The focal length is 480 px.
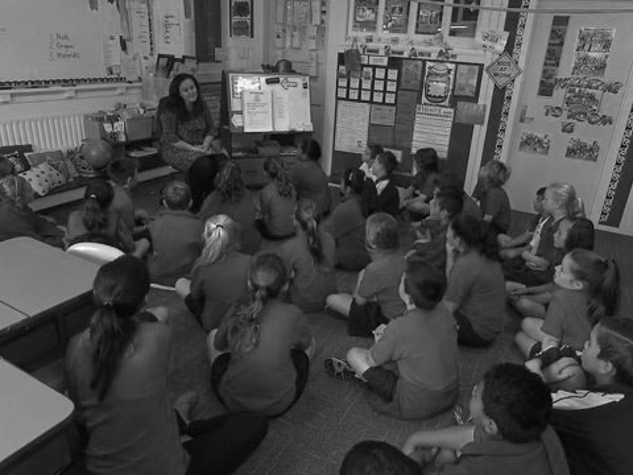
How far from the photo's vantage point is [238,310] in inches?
77.5

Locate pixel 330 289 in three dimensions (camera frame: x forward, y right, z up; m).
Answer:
(2.91, 0.09, -0.32)

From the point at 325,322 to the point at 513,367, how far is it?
5.39 feet

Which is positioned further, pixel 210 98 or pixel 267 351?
pixel 210 98

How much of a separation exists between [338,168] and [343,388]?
146 inches

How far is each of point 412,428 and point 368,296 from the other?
2.33 feet

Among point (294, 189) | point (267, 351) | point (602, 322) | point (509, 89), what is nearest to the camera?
point (602, 322)

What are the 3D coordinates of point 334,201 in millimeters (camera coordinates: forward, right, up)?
(5028, 191, 381)

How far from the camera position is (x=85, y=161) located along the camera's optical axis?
431 centimetres

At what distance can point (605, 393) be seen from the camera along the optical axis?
1.41 meters

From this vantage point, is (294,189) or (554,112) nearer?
(294,189)

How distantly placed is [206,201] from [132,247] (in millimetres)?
637

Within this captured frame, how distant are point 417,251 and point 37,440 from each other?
2.44 meters

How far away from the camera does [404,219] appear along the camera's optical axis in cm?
444

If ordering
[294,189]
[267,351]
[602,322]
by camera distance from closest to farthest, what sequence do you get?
[602,322] → [267,351] → [294,189]

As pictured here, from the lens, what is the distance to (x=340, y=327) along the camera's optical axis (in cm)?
280

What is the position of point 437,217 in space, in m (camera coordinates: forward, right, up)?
(3.19, 0.81, 0.14)

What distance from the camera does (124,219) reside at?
9.99ft

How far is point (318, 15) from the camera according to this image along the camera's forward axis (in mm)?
5292

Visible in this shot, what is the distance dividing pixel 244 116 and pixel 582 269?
379 centimetres

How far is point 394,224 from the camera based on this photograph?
8.00ft

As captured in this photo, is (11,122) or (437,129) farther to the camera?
(437,129)

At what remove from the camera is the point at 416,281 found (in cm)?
184
